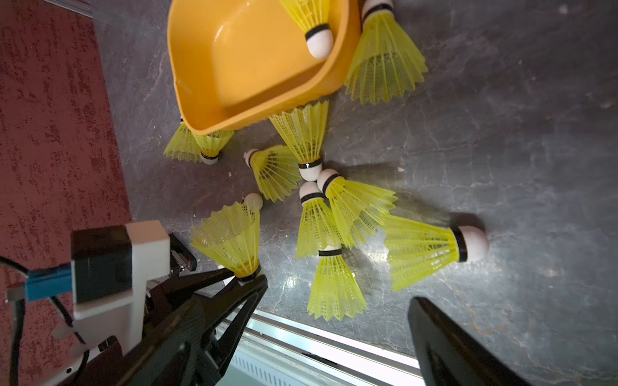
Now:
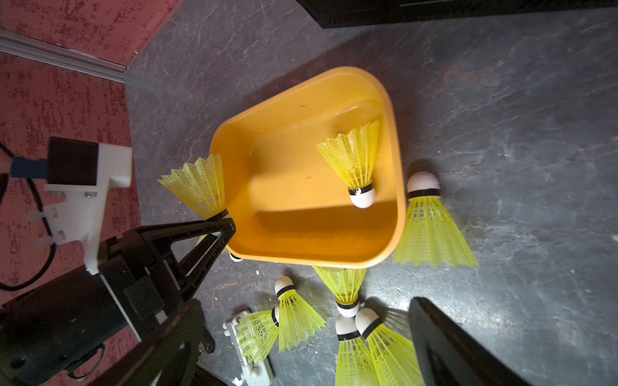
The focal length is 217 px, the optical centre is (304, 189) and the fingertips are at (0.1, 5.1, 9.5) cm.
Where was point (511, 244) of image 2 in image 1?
[463, 54]
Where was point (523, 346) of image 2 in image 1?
[473, 160]
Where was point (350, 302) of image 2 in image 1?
[311, 160]
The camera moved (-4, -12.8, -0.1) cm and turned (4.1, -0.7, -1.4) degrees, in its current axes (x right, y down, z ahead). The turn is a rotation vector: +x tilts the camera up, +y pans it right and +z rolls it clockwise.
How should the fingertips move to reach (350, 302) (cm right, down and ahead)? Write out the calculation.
Same point in image 1: (311, 160)
Lens distortion: small, but non-square pixels can throw off triangulation
Depth ≈ 24.1 cm
Right of the camera ≈ 5.1 cm
Down from the camera ≈ 11.8 cm
From the fingertips = (right, down, depth) - fingertips = (5.1, 11.8, 24.1) - (0.1, 5.1, 9.5) = (5.0, 6.7, 14.6) cm
Would closing now pinch that exact spot? no
